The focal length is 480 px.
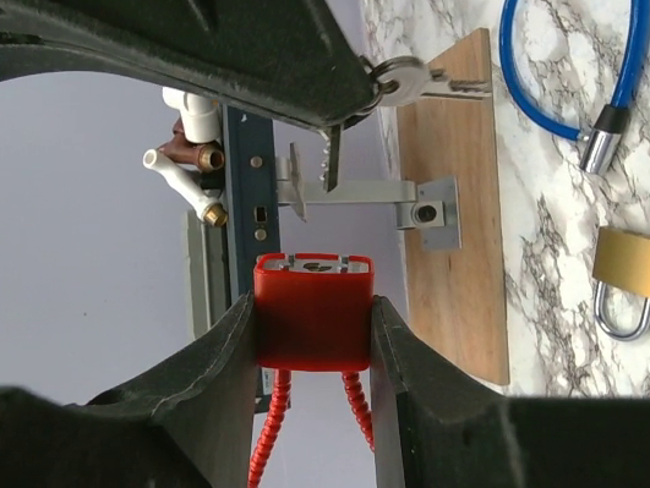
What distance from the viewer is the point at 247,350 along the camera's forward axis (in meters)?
0.115

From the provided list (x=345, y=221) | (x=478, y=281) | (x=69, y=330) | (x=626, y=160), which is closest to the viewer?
(x=626, y=160)

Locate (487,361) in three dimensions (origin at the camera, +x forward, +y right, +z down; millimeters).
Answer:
(605, 209, 150)

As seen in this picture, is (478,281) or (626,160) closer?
(626,160)

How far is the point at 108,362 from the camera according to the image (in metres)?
0.665

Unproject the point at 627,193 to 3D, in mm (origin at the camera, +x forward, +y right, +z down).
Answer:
(422, 273, -45)

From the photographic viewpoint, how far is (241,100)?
0.111 m

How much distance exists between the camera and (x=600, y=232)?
17.21 inches

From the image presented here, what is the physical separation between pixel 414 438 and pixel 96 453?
3.7 centimetres

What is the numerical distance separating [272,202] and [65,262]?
38.4 centimetres

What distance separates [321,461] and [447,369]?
708 millimetres

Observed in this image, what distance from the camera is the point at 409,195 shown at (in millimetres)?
654

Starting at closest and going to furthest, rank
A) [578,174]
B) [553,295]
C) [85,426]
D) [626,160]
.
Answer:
[85,426]
[626,160]
[578,174]
[553,295]

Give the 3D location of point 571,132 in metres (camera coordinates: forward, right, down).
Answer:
(0.458, 0.239, -0.108)

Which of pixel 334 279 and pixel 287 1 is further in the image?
pixel 334 279

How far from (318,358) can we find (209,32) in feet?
0.281

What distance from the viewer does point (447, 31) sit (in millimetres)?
665

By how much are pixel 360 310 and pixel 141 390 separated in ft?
0.219

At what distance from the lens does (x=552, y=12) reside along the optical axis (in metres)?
0.491

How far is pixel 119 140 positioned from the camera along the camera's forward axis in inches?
28.58

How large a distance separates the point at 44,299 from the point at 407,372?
27.53 inches

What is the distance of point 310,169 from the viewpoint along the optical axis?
0.829 metres

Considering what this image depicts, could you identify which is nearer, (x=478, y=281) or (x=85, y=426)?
(x=85, y=426)
